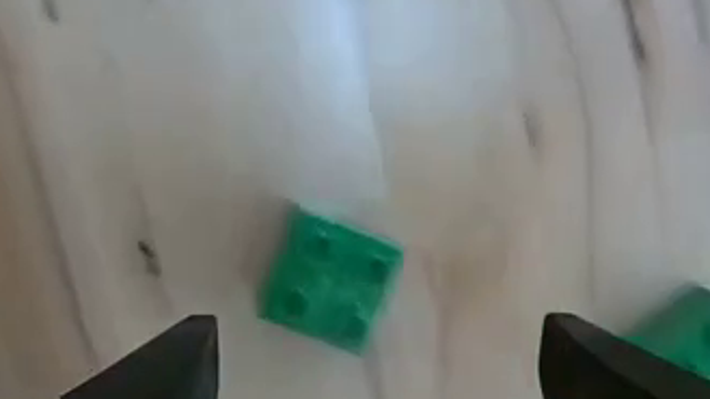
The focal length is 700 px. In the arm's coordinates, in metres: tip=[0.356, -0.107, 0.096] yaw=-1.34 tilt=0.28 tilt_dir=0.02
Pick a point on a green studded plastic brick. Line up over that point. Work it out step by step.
Green studded plastic brick: pixel (335, 268)
Where the gripper would land: (329, 271)
Gap right in the picture ≈ 0.002 m
Gap up in the picture ≈ 0.001 m
Picture right, in the arm's axes = (cos(yaw), sin(yaw)) = (cos(-1.34), sin(-1.34)) = (0.229, -0.973)
Picture up, in the arm's axes = (-sin(yaw), cos(yaw)) = (0.973, 0.229)
Move = gap right * picture right + gap up * picture up = 0.002 * (0.229, -0.973) + 0.001 * (0.973, 0.229) = (0.001, -0.002) m
Goal = tip + move = (0.356, -0.107) + (0.001, -0.002) = (0.357, -0.109) m
Distance to move = sqrt(0.001^2 + (-0.002)^2) = 0.002 m
Already lined up (within 0.02 m)? 0.002 < 0.02, so yes
